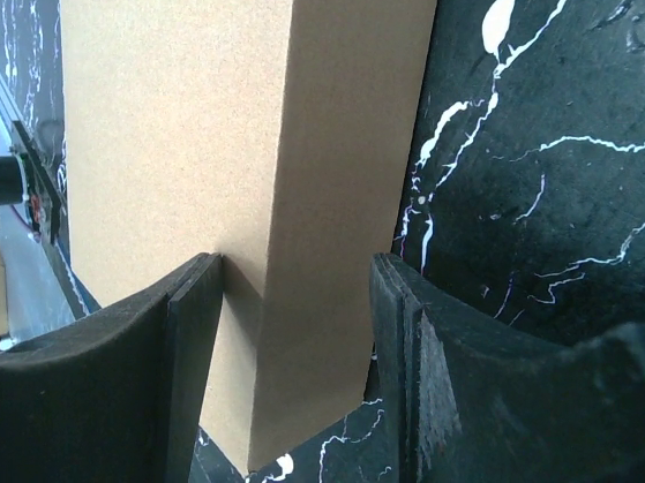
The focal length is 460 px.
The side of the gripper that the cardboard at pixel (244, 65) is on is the left.
